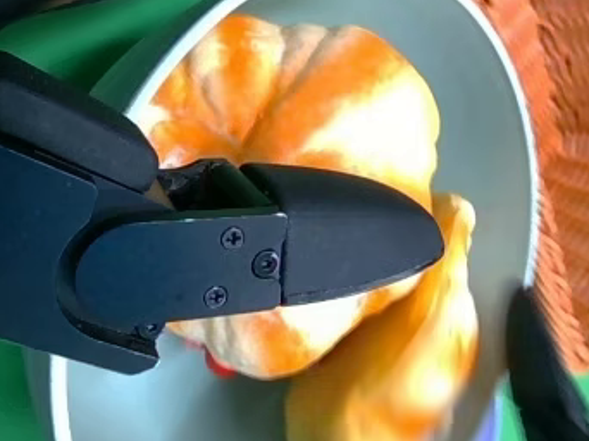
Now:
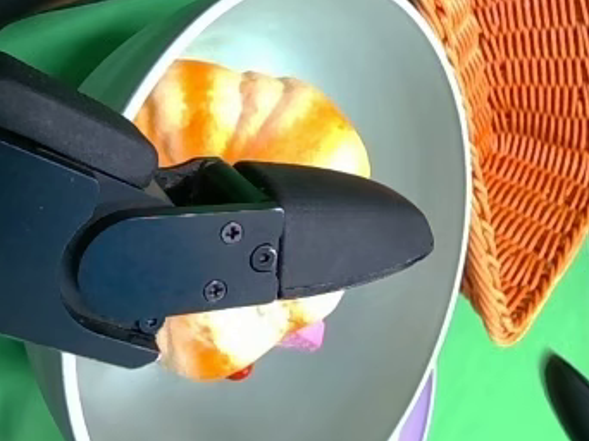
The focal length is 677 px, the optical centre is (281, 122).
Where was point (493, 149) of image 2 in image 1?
[560, 151]
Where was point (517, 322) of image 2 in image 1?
out of view
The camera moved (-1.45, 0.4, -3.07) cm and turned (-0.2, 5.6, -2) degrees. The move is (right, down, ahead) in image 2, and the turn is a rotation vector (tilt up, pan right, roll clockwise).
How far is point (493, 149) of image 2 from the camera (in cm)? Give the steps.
In image 1: (560, 151)
Lens distortion: small
Corrected for the turn = (560, 151) rotated by (0.2, -5.6, 2) degrees = (484, 156)
Disparity in x = 484 - 493 = -9 px, too small to triangulate
Estimated depth ≈ 49.5 cm
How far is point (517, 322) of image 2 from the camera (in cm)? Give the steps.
In image 1: out of view, so can't triangulate
Estimated depth ≈ 39.3 cm
